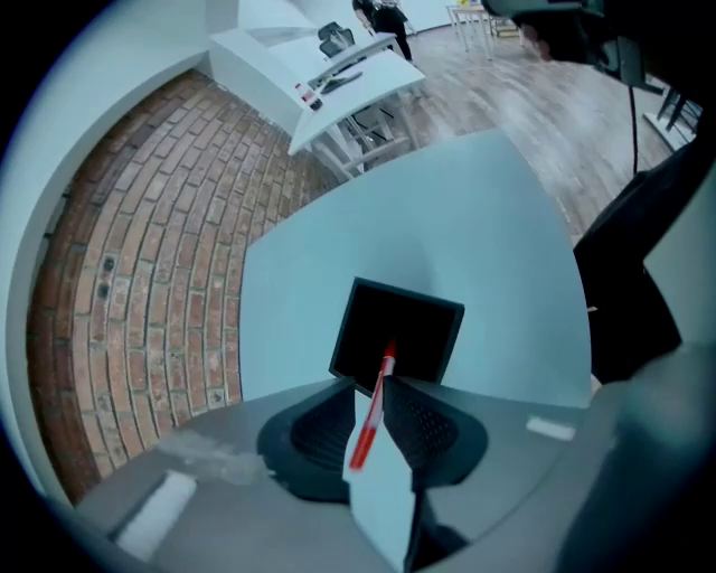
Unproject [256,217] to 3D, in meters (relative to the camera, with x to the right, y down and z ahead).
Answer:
(-0.425, -0.297, 0.591)

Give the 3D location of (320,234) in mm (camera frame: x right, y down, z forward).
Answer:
(-83, -114, 327)

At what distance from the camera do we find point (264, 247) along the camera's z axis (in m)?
0.458

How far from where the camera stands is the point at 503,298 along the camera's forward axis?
157mm

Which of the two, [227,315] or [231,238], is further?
[231,238]

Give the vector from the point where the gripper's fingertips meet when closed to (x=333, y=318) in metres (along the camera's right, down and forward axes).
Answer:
(-0.053, -0.007, 0.165)

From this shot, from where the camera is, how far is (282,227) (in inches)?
16.54

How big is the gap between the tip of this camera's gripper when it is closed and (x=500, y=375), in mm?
155

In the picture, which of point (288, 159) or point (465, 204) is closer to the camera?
point (465, 204)

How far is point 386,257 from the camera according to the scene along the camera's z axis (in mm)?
242

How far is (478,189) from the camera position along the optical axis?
184 mm

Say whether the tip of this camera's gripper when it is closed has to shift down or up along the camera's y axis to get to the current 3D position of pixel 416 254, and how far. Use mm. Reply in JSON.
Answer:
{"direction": "up", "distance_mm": 102}

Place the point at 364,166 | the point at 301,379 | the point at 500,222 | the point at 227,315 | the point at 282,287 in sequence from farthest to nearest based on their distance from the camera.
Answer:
the point at 364,166
the point at 227,315
the point at 282,287
the point at 301,379
the point at 500,222

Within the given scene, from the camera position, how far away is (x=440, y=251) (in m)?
0.203

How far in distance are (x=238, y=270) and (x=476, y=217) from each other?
660mm

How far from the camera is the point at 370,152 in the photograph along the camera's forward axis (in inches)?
26.66

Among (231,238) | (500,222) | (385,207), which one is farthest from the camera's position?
(231,238)

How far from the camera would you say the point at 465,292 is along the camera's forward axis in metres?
0.180

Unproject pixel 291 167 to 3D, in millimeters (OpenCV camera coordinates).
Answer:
(-392, -694, 785)

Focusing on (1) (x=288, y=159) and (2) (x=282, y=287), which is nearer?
(2) (x=282, y=287)

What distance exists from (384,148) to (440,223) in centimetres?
70.8

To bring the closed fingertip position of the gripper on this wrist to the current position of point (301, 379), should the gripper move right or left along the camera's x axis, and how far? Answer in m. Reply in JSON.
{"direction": "left", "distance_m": 0.124}

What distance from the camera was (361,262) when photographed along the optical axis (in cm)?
26.4

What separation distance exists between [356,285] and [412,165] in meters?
0.256

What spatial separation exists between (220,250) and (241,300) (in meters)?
0.184

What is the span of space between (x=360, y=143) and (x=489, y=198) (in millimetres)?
1751

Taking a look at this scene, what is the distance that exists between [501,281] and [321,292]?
10.65 inches
